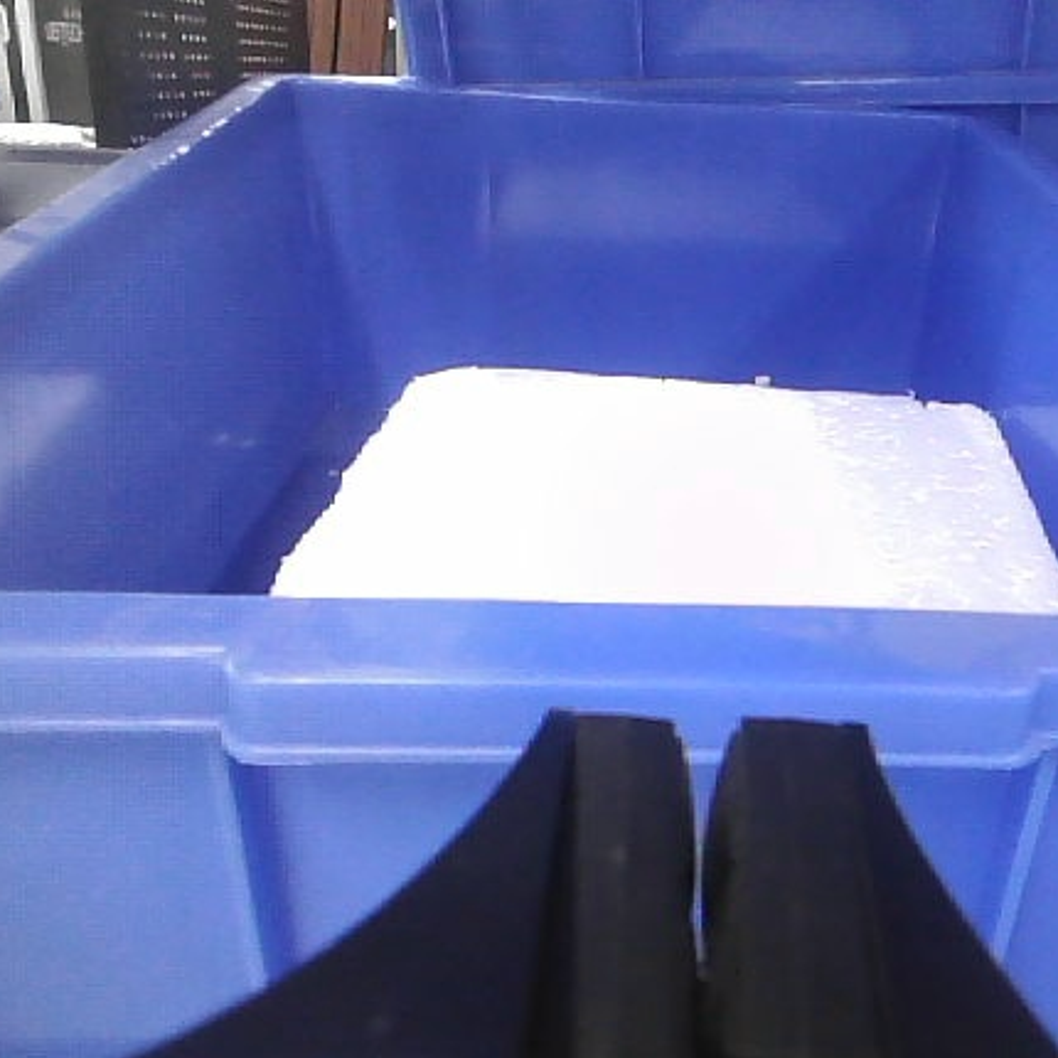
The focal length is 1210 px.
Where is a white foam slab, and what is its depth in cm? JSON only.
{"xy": [685, 490], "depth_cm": 43.1}
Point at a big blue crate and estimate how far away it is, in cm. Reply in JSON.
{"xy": [650, 665], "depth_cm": 17.6}
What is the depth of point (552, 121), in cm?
60.1
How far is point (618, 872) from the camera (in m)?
0.09
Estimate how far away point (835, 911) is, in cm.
8.9
